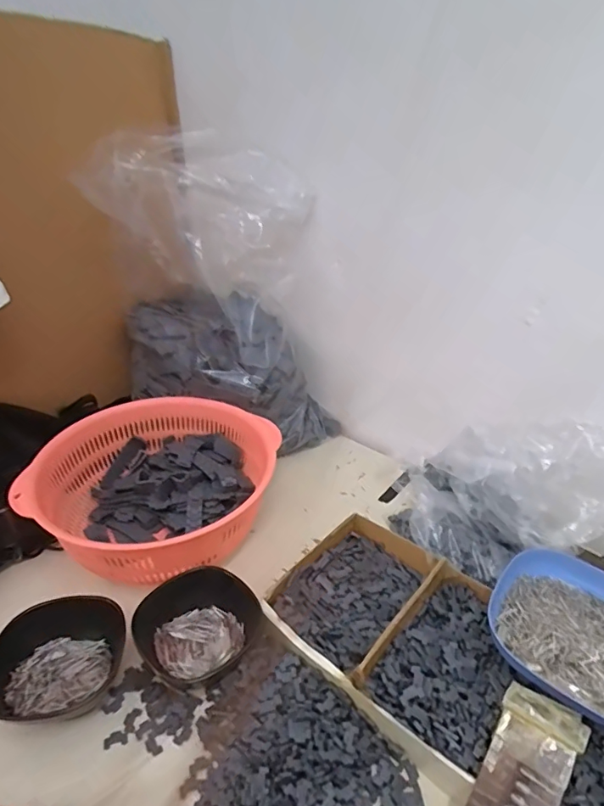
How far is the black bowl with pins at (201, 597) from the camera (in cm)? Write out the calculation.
Edge pixels: (242, 580), (151, 670)
Physical size ≈ 12.2 cm
Apparent size = √((242 − 151)² + (670 − 580)²) = 128 px
Focal length ≈ 490 px
Distance = focal length × physical size ÷ apparent size = 490 × 12.2 ÷ 128 = 46.7 cm
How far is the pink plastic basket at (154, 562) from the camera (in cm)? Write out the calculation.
Edge pixels: (8, 491), (265, 491)
Physical size ≈ 30.6 cm
Apparent size = 265 − 8 = 257 px
Distance = focal length × physical size ÷ apparent size = 490 × 30.6 ÷ 257 = 58.3 cm
